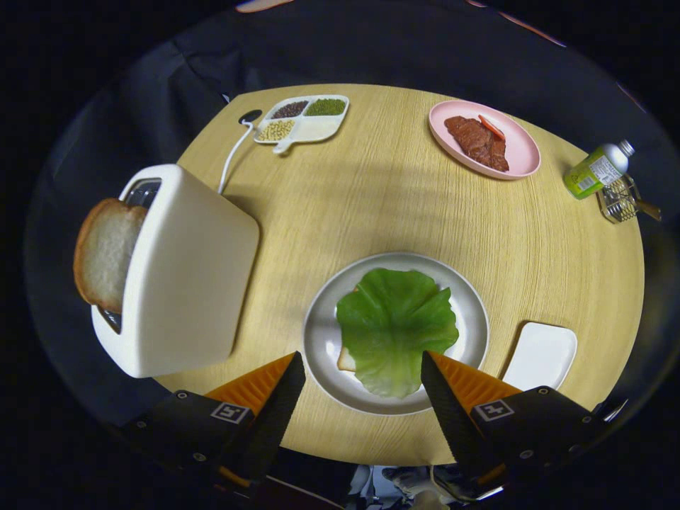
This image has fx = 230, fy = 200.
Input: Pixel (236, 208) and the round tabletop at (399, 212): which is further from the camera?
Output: the round tabletop at (399, 212)
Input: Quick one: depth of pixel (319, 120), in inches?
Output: 13.1 inches
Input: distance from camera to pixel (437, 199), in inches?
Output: 11.0 inches
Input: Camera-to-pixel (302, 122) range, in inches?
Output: 13.2 inches
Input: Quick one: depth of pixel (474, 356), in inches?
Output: 8.0 inches
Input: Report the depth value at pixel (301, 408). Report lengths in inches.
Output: 9.1 inches
